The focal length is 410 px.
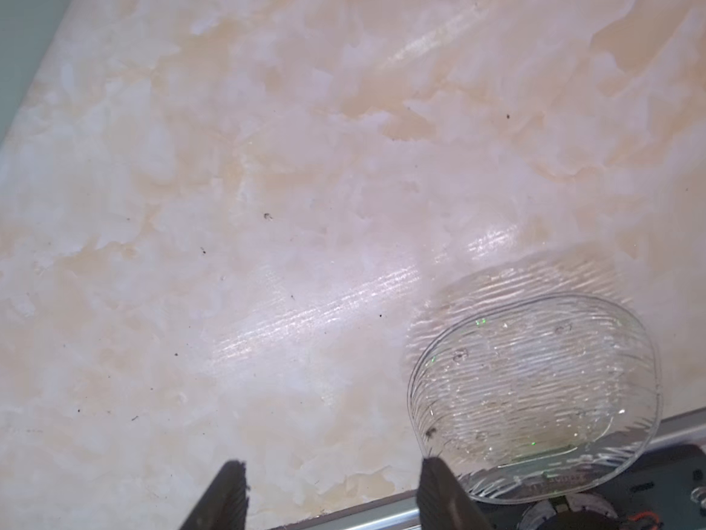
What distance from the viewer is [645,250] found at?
0.780ft

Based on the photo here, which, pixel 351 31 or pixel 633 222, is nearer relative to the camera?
pixel 351 31

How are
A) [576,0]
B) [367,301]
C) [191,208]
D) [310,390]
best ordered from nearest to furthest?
[576,0] → [191,208] → [367,301] → [310,390]

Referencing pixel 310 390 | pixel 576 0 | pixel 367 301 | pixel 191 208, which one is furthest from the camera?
pixel 310 390

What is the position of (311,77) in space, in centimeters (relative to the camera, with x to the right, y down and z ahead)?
(-2.1, -8.9, 20.1)

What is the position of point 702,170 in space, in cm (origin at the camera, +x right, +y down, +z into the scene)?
(18.1, -4.6, 22.0)

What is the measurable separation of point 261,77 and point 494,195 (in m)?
0.137

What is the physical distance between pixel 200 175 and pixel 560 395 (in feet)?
0.858

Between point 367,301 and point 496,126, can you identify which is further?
point 367,301

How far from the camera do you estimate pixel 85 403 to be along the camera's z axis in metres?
0.288

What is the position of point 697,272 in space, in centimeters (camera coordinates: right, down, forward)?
(19.6, 0.3, 24.3)

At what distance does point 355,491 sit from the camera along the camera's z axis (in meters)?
0.319

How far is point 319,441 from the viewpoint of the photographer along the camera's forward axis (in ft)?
0.979

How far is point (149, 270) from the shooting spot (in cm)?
24.5

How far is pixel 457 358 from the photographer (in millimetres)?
268

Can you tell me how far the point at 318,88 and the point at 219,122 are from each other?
0.182 ft

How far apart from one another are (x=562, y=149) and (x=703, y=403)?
19.5 centimetres

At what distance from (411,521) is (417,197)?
0.811ft

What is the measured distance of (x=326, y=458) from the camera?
30.5cm

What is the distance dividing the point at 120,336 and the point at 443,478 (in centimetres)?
24.9

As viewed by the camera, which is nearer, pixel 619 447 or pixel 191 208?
pixel 191 208

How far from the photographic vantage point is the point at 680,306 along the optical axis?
0.252m

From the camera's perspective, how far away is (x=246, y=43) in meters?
0.195
